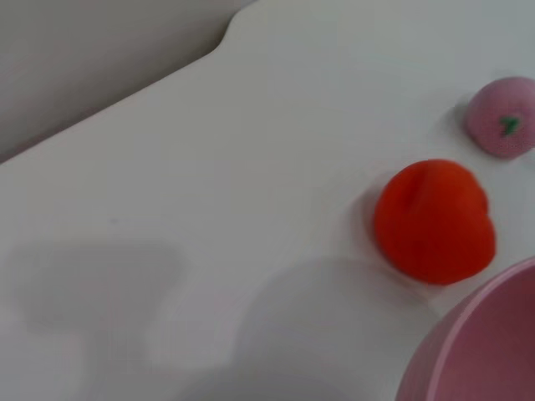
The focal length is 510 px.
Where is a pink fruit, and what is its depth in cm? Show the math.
Position in the image: (500, 113)
Endpoints: (500, 79), (500, 156)
Size in pixels = 156 - 79 = 77 px
Physical size ~ 6.0 cm
Depth = focal length * physical size / size in pixels = 510 * 6.0 / 77 = 39.7 cm
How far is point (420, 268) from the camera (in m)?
0.330
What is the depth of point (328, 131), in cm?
40.0
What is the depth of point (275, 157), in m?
0.380
